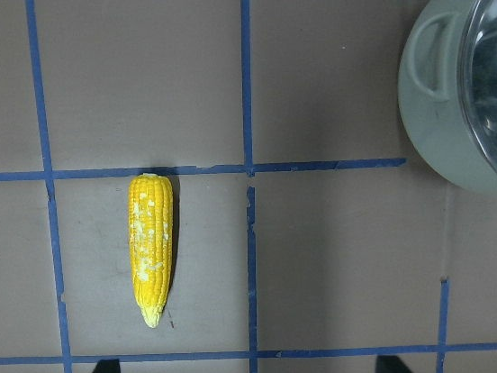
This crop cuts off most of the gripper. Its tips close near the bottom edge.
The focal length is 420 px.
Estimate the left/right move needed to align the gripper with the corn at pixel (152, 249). left 3.2 inches
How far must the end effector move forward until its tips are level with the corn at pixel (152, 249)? roughly 11.9 inches
